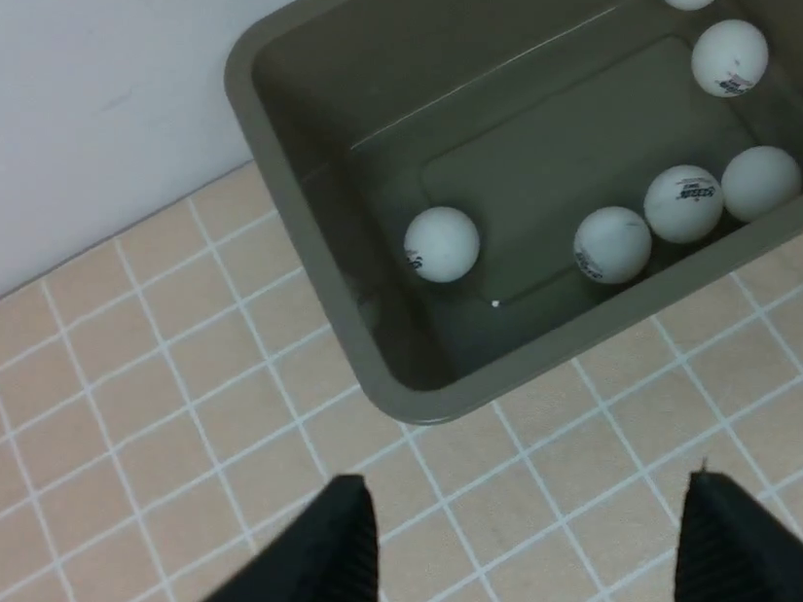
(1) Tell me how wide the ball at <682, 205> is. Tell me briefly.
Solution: The real-world width of the ball at <682, 205> is close to 1.6 inches.
